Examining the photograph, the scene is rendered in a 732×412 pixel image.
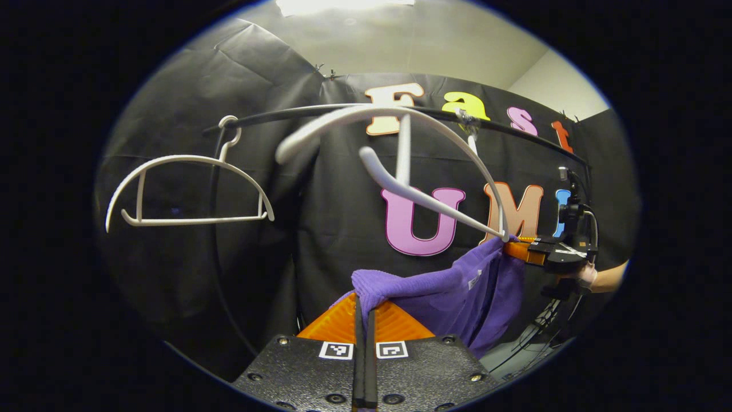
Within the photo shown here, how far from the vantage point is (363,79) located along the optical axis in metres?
0.704

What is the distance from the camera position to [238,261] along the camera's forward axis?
378 millimetres

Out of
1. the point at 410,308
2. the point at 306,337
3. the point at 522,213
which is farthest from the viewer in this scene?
the point at 522,213

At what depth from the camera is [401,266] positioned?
62.1 centimetres

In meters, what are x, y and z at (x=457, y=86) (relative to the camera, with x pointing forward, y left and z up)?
(0.619, -0.447, 0.685)

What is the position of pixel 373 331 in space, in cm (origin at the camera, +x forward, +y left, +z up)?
(7.9, -0.4, -7.6)

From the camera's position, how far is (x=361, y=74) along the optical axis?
0.710m

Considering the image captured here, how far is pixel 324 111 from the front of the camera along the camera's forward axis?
0.652 feet

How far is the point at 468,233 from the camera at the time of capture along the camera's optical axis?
58.9 centimetres

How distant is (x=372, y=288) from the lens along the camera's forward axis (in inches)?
4.79

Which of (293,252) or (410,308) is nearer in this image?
(410,308)

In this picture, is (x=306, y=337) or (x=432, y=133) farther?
(x=432, y=133)

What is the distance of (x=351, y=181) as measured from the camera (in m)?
0.677

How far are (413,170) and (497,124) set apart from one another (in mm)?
445

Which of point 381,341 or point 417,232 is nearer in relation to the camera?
point 381,341

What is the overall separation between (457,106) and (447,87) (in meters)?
0.149

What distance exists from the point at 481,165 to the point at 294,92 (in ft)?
2.342

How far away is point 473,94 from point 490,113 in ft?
0.478

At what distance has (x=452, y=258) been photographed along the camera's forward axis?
1.941 feet

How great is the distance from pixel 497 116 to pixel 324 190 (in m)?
0.878

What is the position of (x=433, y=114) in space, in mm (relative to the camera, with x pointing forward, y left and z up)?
(198, -88, 140)

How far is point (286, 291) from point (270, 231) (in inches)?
11.74

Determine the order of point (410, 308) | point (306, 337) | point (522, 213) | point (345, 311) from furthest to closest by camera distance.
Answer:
1. point (522, 213)
2. point (410, 308)
3. point (345, 311)
4. point (306, 337)
